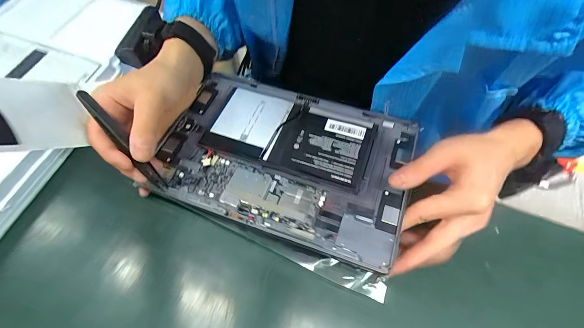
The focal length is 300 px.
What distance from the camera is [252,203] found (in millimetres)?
288

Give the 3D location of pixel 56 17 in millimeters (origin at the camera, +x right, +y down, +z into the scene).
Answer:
(-571, -356, 729)

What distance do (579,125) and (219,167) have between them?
0.35m

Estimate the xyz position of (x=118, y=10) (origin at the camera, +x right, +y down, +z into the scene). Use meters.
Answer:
(-0.572, -0.506, 0.987)

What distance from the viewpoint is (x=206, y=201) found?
29.1 centimetres

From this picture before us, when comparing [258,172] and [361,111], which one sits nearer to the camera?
[258,172]

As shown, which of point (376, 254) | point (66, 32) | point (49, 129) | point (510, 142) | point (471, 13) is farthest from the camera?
point (66, 32)

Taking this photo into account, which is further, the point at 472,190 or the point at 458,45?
the point at 472,190

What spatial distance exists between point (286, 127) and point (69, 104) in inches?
15.38

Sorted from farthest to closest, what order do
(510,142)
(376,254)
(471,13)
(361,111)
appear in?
(361,111)
(510,142)
(376,254)
(471,13)

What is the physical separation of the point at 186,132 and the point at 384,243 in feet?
0.78

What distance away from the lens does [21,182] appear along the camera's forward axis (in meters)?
0.30

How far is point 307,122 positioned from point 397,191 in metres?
0.12

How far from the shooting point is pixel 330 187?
11.57 inches

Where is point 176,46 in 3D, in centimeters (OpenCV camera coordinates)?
(-12.4, -12.6, 32.1)

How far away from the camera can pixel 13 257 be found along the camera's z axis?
0.987 feet

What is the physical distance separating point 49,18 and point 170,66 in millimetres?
640

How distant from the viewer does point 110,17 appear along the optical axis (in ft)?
3.10

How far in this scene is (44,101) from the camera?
429 mm

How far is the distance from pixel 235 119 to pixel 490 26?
245 millimetres

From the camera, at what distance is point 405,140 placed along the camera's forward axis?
317mm

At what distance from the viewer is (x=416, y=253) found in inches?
10.70
